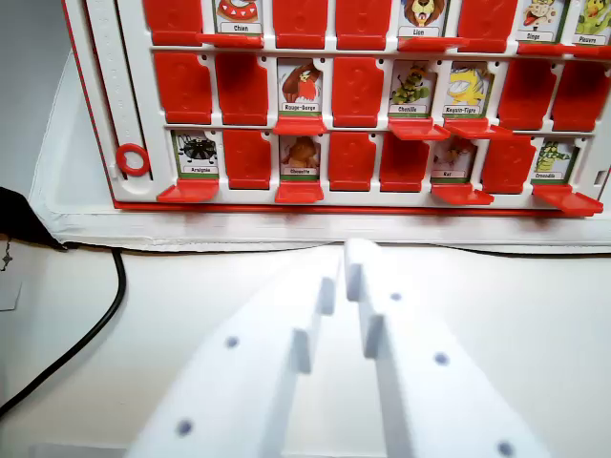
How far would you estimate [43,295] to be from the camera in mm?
214

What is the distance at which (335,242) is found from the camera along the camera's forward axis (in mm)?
226

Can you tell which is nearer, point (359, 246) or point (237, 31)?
point (359, 246)

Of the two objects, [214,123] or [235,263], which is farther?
[235,263]

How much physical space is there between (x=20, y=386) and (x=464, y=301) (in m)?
0.276

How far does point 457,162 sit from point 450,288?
0.270 ft

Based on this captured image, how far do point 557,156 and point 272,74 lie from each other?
18.1 centimetres

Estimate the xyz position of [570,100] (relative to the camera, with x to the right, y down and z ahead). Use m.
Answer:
(0.151, -0.067, 0.189)

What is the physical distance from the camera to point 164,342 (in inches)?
8.04

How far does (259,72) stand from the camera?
181 millimetres

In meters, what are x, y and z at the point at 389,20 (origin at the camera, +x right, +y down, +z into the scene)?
(0.043, -0.101, 0.170)

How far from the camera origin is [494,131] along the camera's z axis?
180 mm

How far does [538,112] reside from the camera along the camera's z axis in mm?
192

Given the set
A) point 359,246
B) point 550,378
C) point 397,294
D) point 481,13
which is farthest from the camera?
point 550,378

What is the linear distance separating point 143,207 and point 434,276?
198mm

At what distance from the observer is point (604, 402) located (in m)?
0.192

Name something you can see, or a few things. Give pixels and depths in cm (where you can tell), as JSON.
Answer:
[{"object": "red-and-white flip-card game board", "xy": [123, 104], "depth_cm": 19.0}, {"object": "bare white tabletop", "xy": [535, 315], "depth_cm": 21.3}, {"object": "black cable", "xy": [119, 291]}]

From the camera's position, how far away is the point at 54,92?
0.829ft
